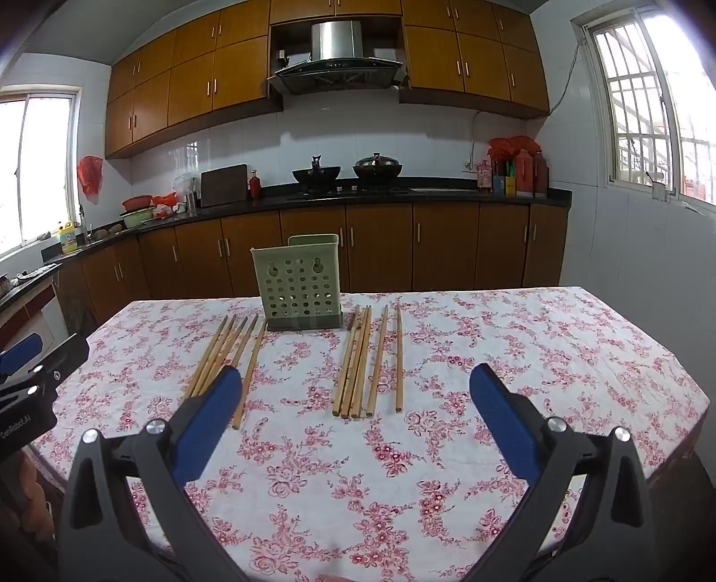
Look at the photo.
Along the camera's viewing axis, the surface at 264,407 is 28.8 cm out.
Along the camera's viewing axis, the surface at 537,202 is 146.1 cm out.
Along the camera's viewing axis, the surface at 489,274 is 165.2 cm out.
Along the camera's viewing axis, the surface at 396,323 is 46.5 cm out.
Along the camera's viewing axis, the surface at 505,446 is 7.3 cm out.
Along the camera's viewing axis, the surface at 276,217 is 150.3 cm out.
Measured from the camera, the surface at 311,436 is 25.2 cm away.
